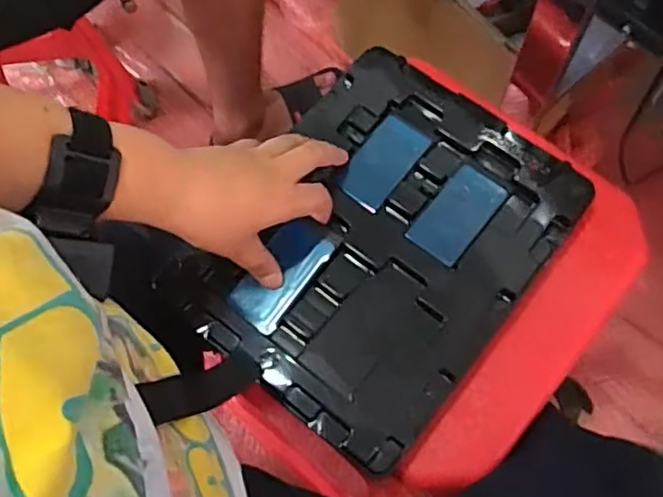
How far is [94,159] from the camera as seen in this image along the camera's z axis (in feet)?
1.10

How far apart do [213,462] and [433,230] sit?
0.24 metres

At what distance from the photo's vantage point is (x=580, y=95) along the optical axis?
952 mm

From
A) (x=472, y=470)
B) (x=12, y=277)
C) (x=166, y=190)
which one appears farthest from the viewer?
(x=472, y=470)

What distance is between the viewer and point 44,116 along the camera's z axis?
0.32 meters

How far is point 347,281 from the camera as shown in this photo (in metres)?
0.48

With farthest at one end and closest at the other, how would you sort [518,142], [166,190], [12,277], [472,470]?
[518,142] → [472,470] → [166,190] → [12,277]

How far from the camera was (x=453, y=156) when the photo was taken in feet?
1.67

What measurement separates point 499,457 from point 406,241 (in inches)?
6.63

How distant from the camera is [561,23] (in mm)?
565

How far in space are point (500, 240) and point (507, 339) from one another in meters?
0.08

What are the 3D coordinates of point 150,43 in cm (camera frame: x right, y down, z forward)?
(-32.0, -36.3, 115.1)

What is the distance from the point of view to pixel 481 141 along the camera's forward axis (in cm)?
51.3

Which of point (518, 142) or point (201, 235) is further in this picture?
point (518, 142)

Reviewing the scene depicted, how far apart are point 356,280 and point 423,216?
73 mm

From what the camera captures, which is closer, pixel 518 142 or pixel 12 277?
pixel 12 277

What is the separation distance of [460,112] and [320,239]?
0.516ft

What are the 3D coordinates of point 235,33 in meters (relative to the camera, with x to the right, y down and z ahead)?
(-0.143, -0.321, 0.971)

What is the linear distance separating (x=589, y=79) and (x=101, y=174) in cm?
82.1

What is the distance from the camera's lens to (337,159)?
0.49 metres

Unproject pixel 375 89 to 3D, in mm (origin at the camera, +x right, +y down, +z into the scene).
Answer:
(36, -130, 531)

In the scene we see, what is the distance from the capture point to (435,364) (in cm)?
45.6
